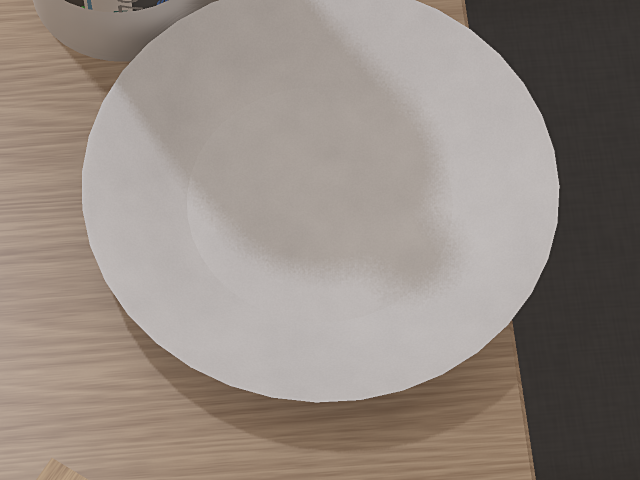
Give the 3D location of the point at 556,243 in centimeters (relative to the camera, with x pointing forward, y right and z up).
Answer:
(171.1, 22.9, -0.3)

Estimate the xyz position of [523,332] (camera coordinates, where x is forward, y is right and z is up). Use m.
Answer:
(1.668, 0.192, -0.087)

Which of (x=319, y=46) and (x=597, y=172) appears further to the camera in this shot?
(x=597, y=172)

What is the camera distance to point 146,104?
77.4 centimetres

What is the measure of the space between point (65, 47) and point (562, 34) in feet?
3.556

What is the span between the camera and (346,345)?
733 millimetres

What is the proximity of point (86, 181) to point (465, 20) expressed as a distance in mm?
197

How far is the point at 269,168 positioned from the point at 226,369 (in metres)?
0.106

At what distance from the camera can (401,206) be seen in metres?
0.769

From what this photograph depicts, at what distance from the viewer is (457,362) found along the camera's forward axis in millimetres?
716

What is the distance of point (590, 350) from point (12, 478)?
1.020 m

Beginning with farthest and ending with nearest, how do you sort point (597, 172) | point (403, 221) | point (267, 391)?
point (597, 172) > point (403, 221) > point (267, 391)

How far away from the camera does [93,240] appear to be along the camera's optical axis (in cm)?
73.6

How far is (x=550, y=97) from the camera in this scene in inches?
70.25

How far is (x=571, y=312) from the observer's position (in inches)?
66.07

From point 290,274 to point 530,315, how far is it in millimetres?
948

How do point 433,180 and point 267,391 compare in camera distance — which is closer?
point 267,391

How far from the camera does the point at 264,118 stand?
0.787 meters

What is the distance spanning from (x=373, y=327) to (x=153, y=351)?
0.304 feet

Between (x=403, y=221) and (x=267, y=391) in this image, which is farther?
(x=403, y=221)

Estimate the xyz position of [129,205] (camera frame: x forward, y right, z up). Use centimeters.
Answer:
(75.4, -8.1, 1.5)

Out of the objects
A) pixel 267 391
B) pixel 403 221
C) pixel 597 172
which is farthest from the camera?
pixel 597 172

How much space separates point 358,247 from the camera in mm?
760
